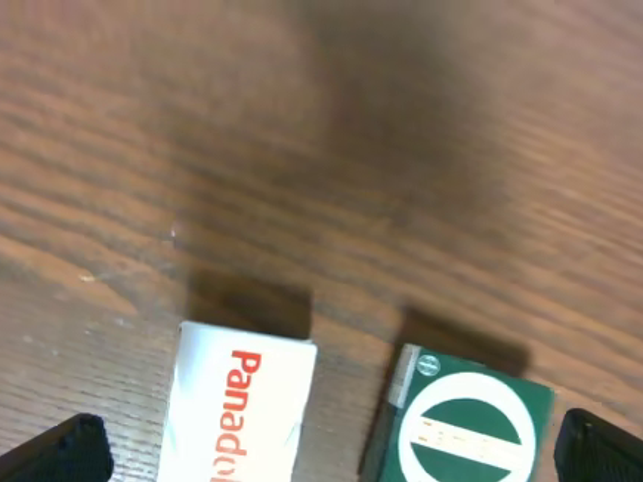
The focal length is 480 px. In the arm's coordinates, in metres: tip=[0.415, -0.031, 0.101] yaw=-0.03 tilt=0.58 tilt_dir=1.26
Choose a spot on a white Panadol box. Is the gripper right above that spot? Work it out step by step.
White Panadol box: pixel (244, 370)
Where the gripper would land: (278, 380)
Offset right in the image ≈ -0.012 m
Offset up in the image ≈ 0.004 m
Image right, in the arm's axes = (cos(yaw), sin(yaw)) = (cos(-0.03), sin(-0.03)) = (1.000, -0.030)
Image up, in the arm's axes = (-sin(yaw), cos(yaw)) = (0.030, 1.000)
Move = offset right * image right + offset up * image up = -0.012 * (1.000, -0.030) + 0.004 * (0.030, 1.000) = (-0.012, 0.004) m
New position = tip + move = (0.415, -0.031) + (-0.012, 0.004) = (0.403, -0.027) m
Length of the move = sqrt((-0.012)^2 + 0.004^2) = 0.013 m
Lined up (within 0.02 m)? 0.013 < 0.02, so yes
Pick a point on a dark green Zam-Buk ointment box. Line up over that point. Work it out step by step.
Dark green Zam-Buk ointment box: pixel (457, 436)
Where the gripper would land: (278, 380)
Offset right in the image ≈ 0.070 m
Offset up in the image ≈ -0.024 m
Image right, in the arm's axes = (cos(yaw), sin(yaw)) = (cos(-0.03), sin(-0.03)) = (1.000, -0.030)
Image up, in the arm's axes = (-sin(yaw), cos(yaw)) = (0.030, 1.000)
Move = offset right * image right + offset up * image up = 0.070 * (1.000, -0.030) + (-0.024) * (0.030, 1.000) = (0.069, -0.026) m
New position = tip + move = (0.415, -0.031) + (0.069, -0.026) = (0.484, -0.057) m
Length of the move = sqrt(0.069^2 + (-0.026)^2) = 0.074 m
Lined up to begin with (within 0.02 m)? 0.074 >= 0.02, so no
